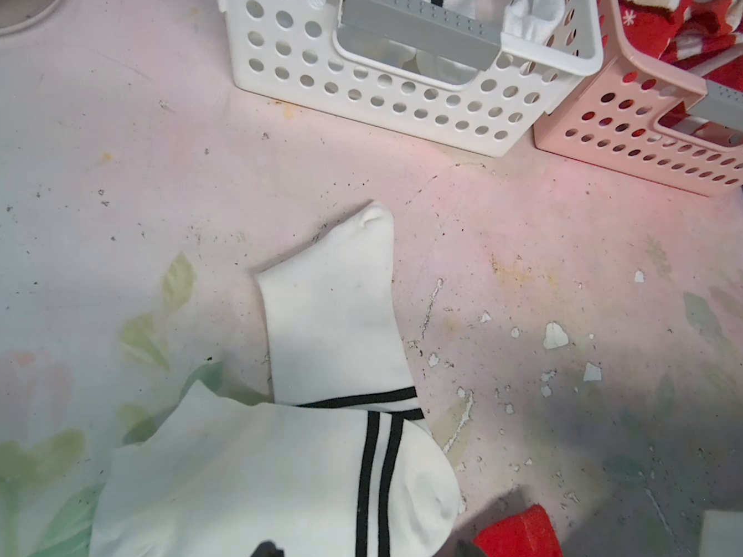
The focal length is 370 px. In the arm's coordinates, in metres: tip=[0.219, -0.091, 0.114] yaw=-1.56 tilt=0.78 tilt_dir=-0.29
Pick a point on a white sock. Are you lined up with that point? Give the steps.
White sock: pixel (239, 475)
Spot straight below the gripper: (312, 494)
Offset right in the picture ≈ -0.036 m
Offset up in the picture ≈ 0.009 m
Picture right, in the arm's axes = (cos(yaw), sin(yaw)) = (cos(-1.56), sin(-1.56)) = (0.011, -1.000)
Picture up, in the arm's axes = (-sin(yaw), cos(yaw)) = (1.000, 0.011)
Move = offset right × picture right + offset up × picture up = -0.036 × (0.011, -1.000) + 0.009 × (1.000, 0.011) = (0.009, 0.036) m
New position = tip + move = (0.219, -0.091) + (0.009, 0.036) = (0.228, -0.055) m
Length of the move = √(0.009² + 0.036²) = 0.037 m
Lined up (within 0.02 m)? 0.037 ≥ 0.02, so no
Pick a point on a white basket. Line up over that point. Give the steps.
White basket: pixel (290, 62)
Spot straight below the gripper: (312, 494)
Offset right in the picture ≈ -0.025 m
Offset up in the picture ≈ 0.219 m
Picture right, in the arm's axes = (cos(yaw), sin(yaw)) = (cos(-1.56), sin(-1.56)) = (0.011, -1.000)
Picture up, in the arm's axes = (-sin(yaw), cos(yaw)) = (1.000, 0.011)
Move = offset right × picture right + offset up × picture up = -0.025 × (0.011, -1.000) + 0.219 × (1.000, 0.011) = (0.219, 0.027) m
New position = tip + move = (0.219, -0.091) + (0.219, 0.027) = (0.438, -0.064) m
Length of the move = √(0.219² + 0.027²) = 0.221 m
Lined up before moving (within 0.02 m)? 0.221 ≥ 0.02, so no
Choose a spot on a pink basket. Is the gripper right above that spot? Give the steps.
Pink basket: pixel (604, 129)
Spot straight below the gripper: (312, 494)
Offset right in the picture ≈ 0.193 m
Offset up in the picture ≈ 0.224 m
Picture right, in the arm's axes = (cos(yaw), sin(yaw)) = (cos(-1.56), sin(-1.56)) = (0.011, -1.000)
Picture up, in the arm's axes = (-sin(yaw), cos(yaw)) = (1.000, 0.011)
Move = offset right × picture right + offset up × picture up = 0.193 × (0.011, -1.000) + 0.224 × (1.000, 0.011) = (0.226, -0.191) m
New position = tip + move = (0.219, -0.091) + (0.226, -0.191) = (0.445, -0.282) m
Length of the move = √(0.226² + (-0.191)²) = 0.296 m
Lined up (within 0.02 m)? 0.296 ≥ 0.02, so no
